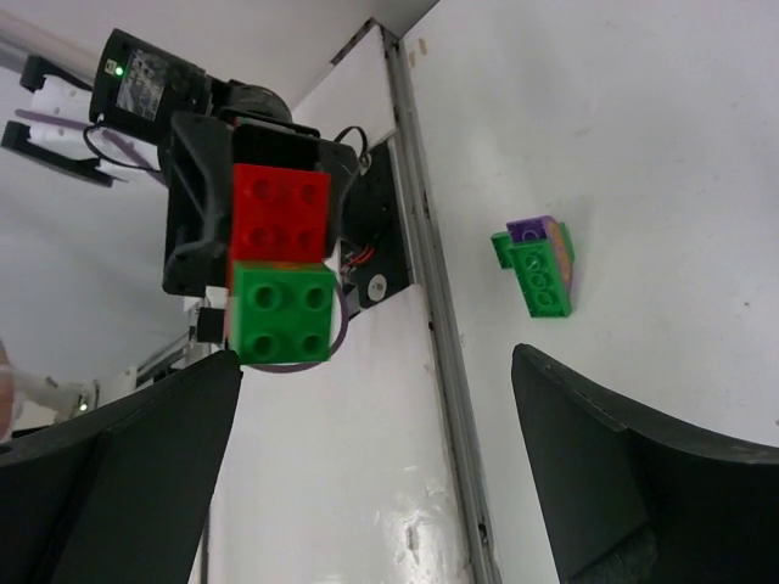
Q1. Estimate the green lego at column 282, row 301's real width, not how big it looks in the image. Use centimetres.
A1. 3.2 cm

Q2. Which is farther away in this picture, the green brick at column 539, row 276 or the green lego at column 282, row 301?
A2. The green brick

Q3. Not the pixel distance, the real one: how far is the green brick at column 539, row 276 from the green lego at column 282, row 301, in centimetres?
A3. 25.8 cm

